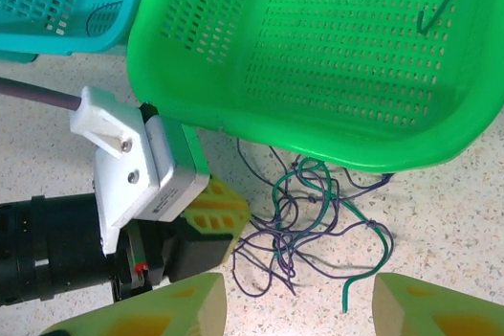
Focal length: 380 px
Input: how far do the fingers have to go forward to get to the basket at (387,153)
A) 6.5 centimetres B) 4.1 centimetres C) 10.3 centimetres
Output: C
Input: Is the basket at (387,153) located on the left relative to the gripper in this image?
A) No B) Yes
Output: A
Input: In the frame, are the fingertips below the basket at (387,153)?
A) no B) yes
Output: B
